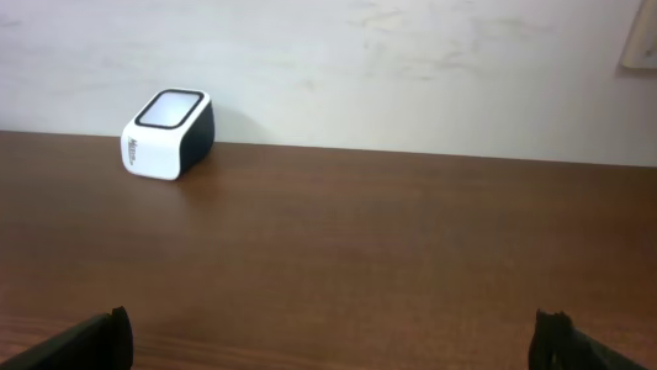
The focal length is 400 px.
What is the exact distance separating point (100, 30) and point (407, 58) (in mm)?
448

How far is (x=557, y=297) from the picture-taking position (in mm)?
351

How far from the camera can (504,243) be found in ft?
1.38

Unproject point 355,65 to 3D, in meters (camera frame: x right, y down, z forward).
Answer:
(0.038, -0.168, 0.570)

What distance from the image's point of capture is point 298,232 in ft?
1.41

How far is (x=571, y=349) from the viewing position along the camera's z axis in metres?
0.08

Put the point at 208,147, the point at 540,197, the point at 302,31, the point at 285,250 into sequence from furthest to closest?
the point at 208,147 > the point at 302,31 > the point at 540,197 > the point at 285,250

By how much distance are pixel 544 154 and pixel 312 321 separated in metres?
0.47

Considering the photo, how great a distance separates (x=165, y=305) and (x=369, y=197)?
0.27 metres

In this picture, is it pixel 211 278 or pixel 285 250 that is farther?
pixel 285 250

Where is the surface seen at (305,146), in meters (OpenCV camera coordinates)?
(-0.038, -0.061, 0.636)

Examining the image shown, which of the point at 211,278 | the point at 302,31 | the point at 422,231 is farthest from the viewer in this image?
the point at 302,31

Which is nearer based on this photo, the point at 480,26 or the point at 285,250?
the point at 285,250

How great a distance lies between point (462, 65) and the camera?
1.828ft

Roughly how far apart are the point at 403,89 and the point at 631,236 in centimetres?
32.7

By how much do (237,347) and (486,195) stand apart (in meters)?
0.36

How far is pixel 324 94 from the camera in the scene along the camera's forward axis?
1.949 ft

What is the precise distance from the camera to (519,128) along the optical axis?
591mm

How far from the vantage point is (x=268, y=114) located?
24.28 inches

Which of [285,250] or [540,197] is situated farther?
[540,197]

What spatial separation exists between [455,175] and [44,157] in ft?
1.96

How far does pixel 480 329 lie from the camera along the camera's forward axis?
0.32 meters

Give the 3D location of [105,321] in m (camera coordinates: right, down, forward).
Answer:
(-0.050, 0.031, 0.087)
